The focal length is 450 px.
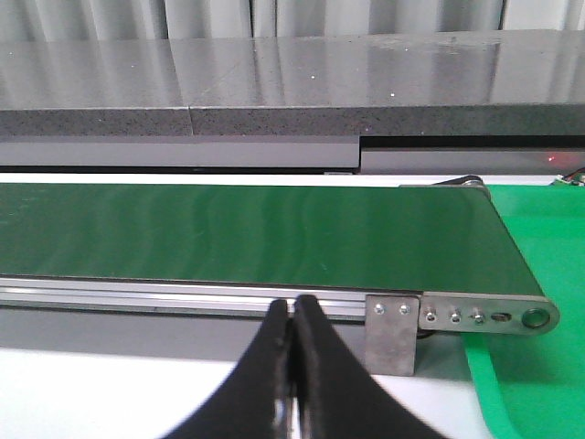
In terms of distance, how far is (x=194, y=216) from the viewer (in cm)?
38.4

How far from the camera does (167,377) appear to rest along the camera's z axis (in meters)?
0.325

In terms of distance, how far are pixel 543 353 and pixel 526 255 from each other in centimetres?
13.0

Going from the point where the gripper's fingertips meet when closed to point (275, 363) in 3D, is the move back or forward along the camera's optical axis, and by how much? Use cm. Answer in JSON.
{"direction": "back", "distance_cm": 3.5}

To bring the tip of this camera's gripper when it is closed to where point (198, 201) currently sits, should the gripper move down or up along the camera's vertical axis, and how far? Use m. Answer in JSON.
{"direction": "up", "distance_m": 0.039}

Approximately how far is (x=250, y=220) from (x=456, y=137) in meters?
0.346

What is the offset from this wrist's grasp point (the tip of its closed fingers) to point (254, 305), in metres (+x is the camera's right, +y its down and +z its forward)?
(-0.027, 0.033, 0.187)

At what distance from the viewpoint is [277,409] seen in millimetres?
68

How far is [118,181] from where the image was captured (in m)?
0.619

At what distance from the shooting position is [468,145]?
0.594 m

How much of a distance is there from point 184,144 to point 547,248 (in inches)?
17.73

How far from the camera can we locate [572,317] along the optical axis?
356 millimetres

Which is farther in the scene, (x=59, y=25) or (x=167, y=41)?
(x=59, y=25)

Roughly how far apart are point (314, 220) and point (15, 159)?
512 mm

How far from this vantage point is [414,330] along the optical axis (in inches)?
11.59

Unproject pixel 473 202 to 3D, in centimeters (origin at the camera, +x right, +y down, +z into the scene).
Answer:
(15.7, -0.5, 38.7)

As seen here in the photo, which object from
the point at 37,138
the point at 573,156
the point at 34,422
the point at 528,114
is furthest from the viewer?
the point at 37,138

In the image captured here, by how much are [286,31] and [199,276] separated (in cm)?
95.3

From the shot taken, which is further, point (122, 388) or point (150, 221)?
point (150, 221)

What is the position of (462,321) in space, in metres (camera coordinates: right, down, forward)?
(0.108, 0.070, 0.282)

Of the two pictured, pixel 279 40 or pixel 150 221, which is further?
pixel 279 40

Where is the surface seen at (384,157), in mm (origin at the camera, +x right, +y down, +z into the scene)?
(128, -69, 608)

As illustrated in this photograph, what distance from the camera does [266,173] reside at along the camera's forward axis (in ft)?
2.077

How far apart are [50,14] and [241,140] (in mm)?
892

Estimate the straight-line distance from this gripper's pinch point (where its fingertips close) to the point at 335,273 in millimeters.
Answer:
191

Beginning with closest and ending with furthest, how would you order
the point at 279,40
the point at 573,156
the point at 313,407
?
the point at 313,407 → the point at 573,156 → the point at 279,40

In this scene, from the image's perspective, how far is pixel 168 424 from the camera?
0.956ft
